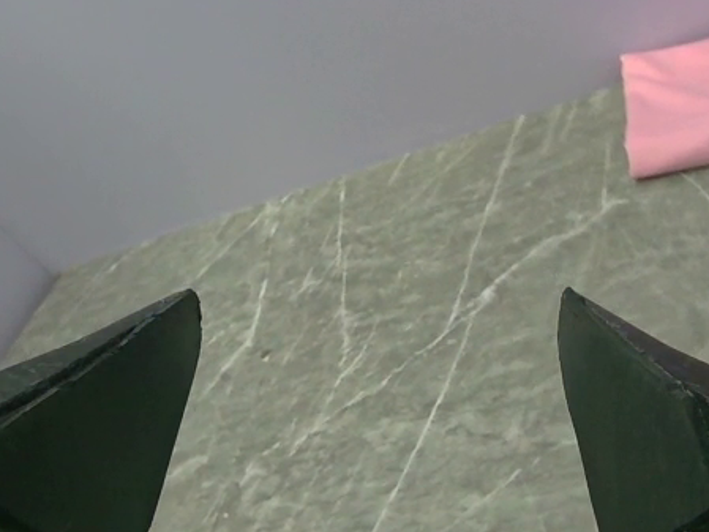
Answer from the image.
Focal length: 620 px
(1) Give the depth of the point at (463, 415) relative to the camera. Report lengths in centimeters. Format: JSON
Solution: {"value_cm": 47}
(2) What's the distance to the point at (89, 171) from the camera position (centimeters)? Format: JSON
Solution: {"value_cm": 90}
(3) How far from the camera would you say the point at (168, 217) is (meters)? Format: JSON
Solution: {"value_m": 0.94}
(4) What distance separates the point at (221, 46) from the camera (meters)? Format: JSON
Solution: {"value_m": 0.72}
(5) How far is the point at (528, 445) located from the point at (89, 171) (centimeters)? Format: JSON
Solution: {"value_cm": 73}
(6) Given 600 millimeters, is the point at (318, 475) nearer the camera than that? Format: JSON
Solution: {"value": true}
